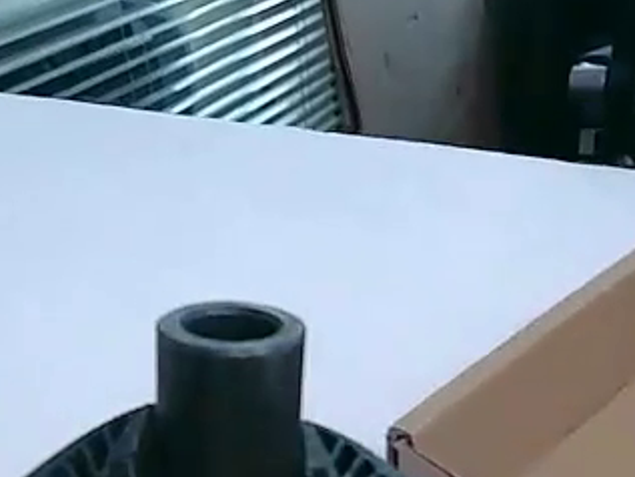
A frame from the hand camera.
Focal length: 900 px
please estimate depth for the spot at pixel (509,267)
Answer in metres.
0.343 metres
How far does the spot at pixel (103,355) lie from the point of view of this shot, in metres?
0.307 metres
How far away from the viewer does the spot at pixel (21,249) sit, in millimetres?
373 millimetres
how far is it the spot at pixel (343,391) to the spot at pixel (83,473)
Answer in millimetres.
180 millimetres
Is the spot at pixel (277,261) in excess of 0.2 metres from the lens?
Yes
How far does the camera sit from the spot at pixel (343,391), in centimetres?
28.6 centimetres
